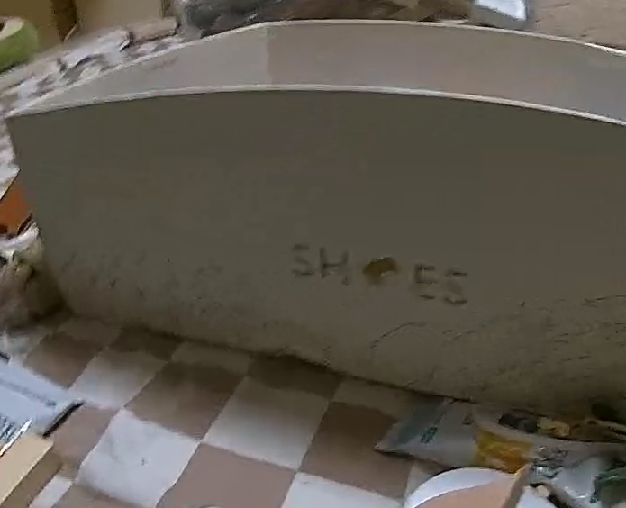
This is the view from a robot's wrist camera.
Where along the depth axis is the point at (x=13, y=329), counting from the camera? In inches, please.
That's 10.8 inches.
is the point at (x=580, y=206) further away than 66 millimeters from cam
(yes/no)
Yes
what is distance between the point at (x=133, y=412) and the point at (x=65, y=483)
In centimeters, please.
Best guess: 4.2 centimeters.
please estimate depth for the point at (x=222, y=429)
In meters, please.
I'd say 0.204 meters.
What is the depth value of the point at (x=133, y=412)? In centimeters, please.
21.3 centimeters.
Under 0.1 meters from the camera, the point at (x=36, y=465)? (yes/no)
No
